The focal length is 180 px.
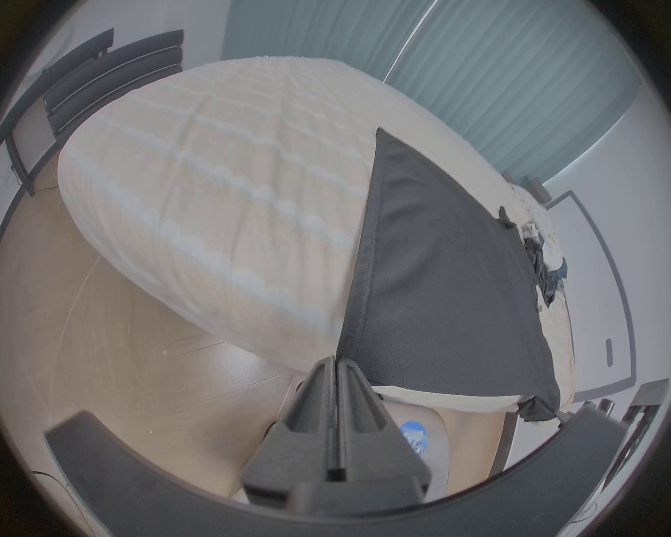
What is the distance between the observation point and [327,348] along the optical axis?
0.498 ft

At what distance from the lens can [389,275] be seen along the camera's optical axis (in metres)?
0.17

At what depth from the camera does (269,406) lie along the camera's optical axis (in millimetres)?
422

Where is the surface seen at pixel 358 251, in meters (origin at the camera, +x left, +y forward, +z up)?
(-0.022, 0.171, 0.016)

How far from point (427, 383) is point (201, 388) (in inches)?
21.81

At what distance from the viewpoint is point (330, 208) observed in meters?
0.18

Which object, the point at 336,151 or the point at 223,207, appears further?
the point at 336,151

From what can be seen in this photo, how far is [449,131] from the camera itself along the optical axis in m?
0.77

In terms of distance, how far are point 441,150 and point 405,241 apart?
1.688 ft

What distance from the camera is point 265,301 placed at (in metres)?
0.13

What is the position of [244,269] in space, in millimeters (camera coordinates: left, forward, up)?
(70, 131, -1)

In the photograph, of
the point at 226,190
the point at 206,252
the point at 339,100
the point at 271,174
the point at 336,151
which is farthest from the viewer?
the point at 339,100

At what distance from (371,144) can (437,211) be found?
0.17 metres

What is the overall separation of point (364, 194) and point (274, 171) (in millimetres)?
108

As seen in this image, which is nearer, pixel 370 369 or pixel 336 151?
pixel 370 369

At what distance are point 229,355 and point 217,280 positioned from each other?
1.449ft

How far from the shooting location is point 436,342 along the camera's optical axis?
0.527 feet

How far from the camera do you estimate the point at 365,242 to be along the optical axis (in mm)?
174

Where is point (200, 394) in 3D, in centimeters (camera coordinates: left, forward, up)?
(36.9, 36.2, -34.6)

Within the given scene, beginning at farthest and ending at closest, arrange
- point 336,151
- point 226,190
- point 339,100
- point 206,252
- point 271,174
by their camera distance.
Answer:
point 339,100, point 336,151, point 271,174, point 226,190, point 206,252

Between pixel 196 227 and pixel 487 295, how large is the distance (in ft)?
1.17

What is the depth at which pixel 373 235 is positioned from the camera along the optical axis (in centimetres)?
17.7

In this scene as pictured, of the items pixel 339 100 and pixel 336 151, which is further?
pixel 339 100
